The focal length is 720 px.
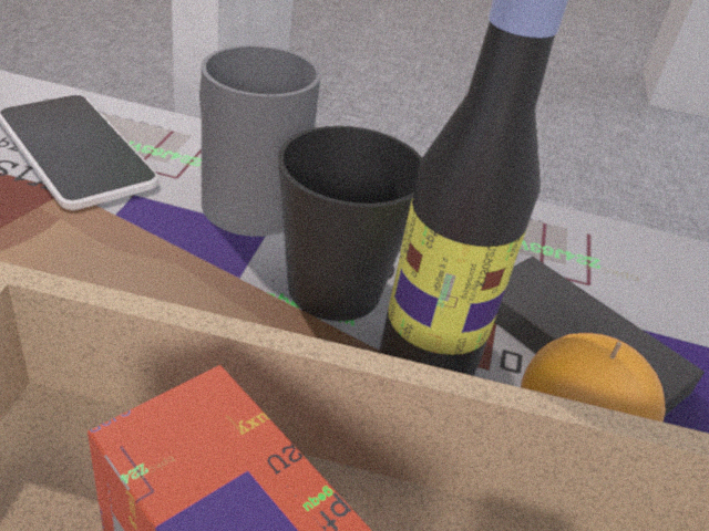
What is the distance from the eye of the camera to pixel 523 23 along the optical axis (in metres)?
0.300

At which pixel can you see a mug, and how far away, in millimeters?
[250,132], 473 millimeters

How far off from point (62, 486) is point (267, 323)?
0.157 m

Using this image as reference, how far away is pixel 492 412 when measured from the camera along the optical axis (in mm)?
333

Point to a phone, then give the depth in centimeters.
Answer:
[76, 152], 56.5 centimeters

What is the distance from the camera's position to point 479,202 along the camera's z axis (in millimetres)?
339

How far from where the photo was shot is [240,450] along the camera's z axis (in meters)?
0.263

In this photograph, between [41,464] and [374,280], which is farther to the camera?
[374,280]

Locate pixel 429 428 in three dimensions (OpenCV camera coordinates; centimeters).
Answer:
(3.6, 7.8, 34.9)

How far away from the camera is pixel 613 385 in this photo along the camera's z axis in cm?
36.6

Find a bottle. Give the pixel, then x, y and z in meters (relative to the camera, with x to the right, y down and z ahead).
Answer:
(474,198), at (0.056, -0.031, 0.338)

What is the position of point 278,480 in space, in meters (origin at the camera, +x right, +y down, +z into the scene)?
(-0.027, 0.076, 0.255)

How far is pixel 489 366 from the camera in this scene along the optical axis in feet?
1.496

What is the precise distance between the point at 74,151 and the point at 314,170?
0.220 meters

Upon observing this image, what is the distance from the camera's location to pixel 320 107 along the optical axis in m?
2.614

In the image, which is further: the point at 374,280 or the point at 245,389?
the point at 374,280

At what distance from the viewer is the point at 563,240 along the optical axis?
1.888 ft

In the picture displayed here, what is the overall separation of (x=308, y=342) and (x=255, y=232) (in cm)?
19.8

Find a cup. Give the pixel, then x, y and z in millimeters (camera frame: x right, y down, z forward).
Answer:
[339,233], at (-9, -18, 411)

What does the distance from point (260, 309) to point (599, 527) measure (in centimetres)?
23.2
